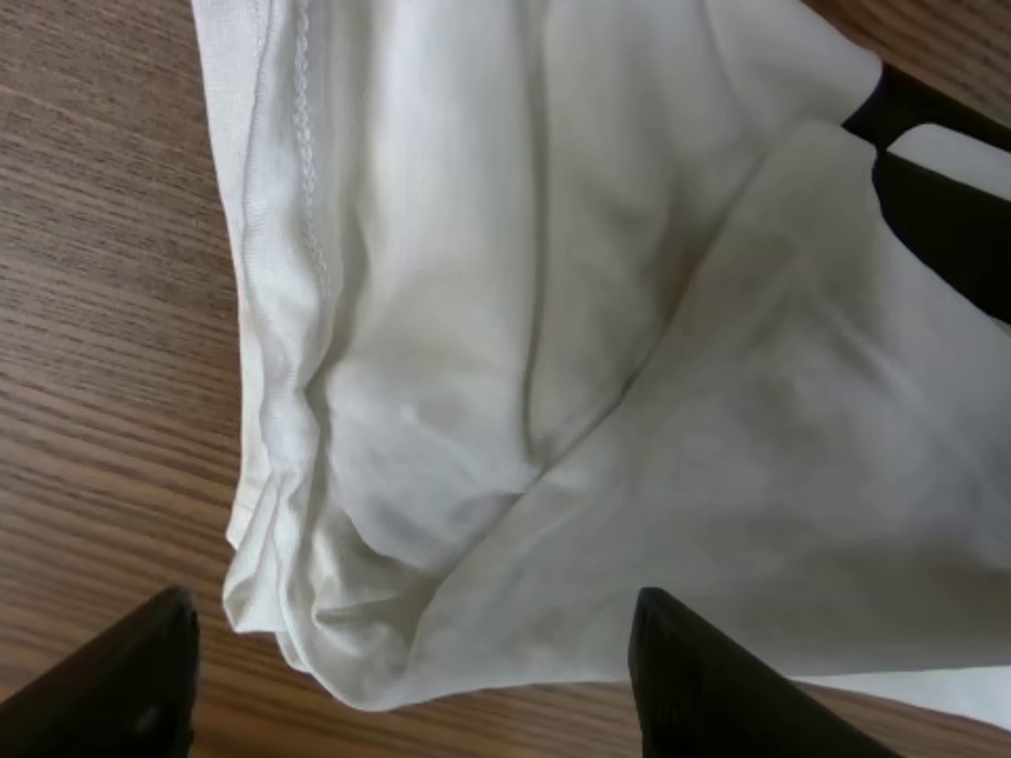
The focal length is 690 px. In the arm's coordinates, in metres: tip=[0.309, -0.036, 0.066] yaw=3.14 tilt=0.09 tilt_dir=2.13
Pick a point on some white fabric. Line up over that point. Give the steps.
White fabric: pixel (622, 377)
Where the gripper would land: (402, 391)
Gap right in the picture: about 0.051 m
Gap up in the picture: about -0.002 m
Picture right, in the arm's axes = (cos(yaw), sin(yaw)) = (cos(3.14), sin(3.14)) = (-1.000, 0.002)
Picture up, in the arm's axes = (-sin(yaw), cos(yaw)) = (-0.002, -1.000)
Move = gap right * picture right + gap up * picture up = 0.051 * (-1.000, 0.002) + (-0.002) * (-0.002, -1.000) = (-0.051, 0.002) m
New position = tip + move = (0.309, -0.036) + (-0.051, 0.002) = (0.258, -0.034) m
Distance to move = sqrt((-0.051)^2 + 0.002^2) = 0.051 m
Lined up to begin with (within 0.02 m)? 0.051 >= 0.02, so no
